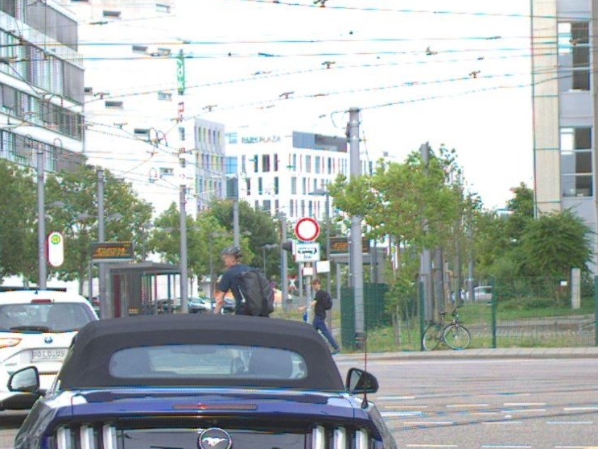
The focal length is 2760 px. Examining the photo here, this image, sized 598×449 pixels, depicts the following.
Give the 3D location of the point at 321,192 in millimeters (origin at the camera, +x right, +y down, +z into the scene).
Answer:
(539, -779, 66565)

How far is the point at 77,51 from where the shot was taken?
45.9 m

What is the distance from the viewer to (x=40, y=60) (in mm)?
45825

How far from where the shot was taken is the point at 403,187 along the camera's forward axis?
71.4 metres

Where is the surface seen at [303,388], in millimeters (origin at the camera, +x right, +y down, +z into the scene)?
(18, 766, 13006)

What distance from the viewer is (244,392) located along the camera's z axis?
13.0 meters

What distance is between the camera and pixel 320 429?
41.4 feet

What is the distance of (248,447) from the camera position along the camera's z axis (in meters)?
12.4

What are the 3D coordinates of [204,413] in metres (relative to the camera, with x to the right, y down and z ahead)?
(-0.43, 0.86, 12.57)

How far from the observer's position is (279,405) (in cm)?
1280

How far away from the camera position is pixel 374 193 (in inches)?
2828

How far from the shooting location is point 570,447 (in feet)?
82.9
